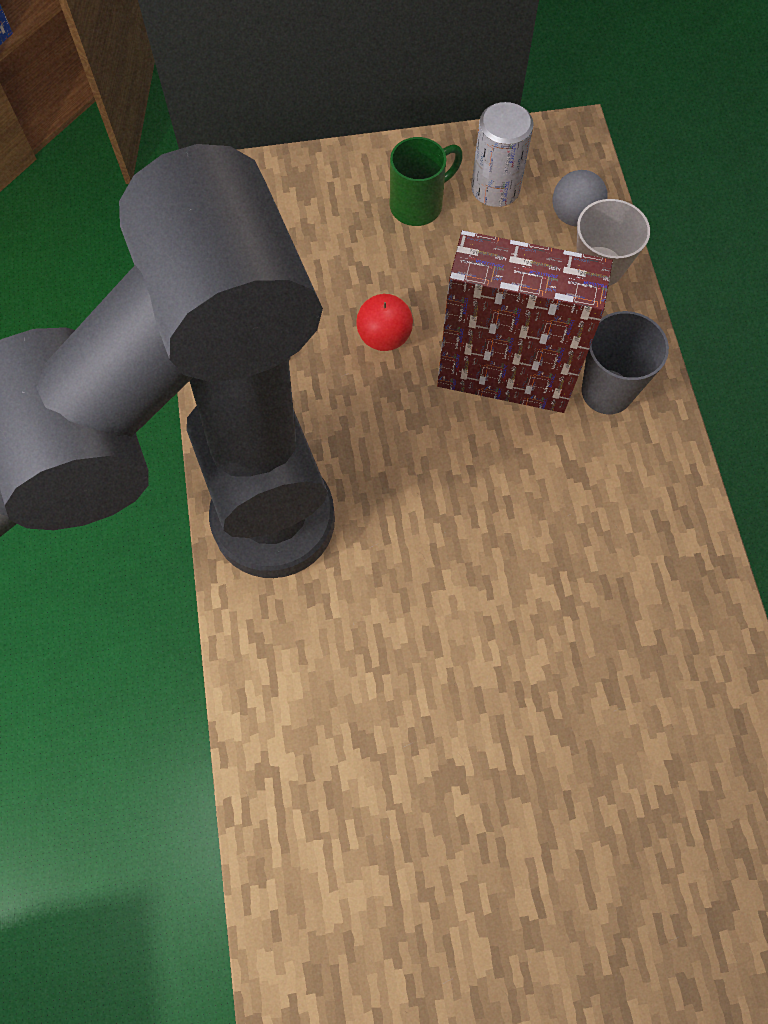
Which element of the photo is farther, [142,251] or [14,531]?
[14,531]

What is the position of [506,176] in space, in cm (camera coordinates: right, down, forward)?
(15.6, -42.7, 118.3)

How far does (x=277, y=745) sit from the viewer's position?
0.981 metres

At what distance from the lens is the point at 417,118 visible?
1746 mm

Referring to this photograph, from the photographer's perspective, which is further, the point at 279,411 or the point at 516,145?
the point at 516,145

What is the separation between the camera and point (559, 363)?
1029 mm

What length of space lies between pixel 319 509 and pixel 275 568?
0.083 metres

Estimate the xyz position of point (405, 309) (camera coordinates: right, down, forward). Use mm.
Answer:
(26, -243, 1117)

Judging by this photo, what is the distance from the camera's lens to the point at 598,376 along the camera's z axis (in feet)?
3.442

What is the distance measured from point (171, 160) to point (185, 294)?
9.9 cm

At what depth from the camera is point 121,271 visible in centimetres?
202.2

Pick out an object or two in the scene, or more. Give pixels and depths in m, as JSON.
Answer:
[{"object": "ball", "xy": [577, 194], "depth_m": 1.170}, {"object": "box", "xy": [520, 320], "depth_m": 0.972}]

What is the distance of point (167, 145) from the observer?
2.151 meters

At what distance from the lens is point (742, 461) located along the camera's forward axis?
1.857m

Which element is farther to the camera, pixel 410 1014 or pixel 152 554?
pixel 152 554

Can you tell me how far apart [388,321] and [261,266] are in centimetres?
53.6

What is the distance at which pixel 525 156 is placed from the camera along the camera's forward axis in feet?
3.841

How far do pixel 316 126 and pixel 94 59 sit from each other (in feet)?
1.595
